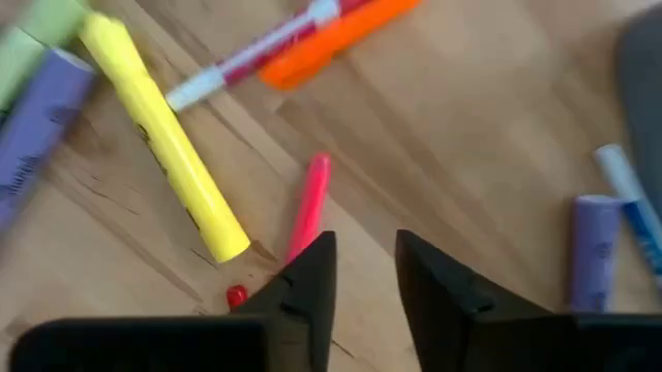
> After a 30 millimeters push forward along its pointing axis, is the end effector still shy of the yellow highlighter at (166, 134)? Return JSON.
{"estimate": true}
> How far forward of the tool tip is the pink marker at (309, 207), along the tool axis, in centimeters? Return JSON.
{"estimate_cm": 5.8}
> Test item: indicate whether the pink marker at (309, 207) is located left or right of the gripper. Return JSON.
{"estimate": "left"}
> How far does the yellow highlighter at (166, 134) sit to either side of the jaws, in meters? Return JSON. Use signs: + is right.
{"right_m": -0.087}
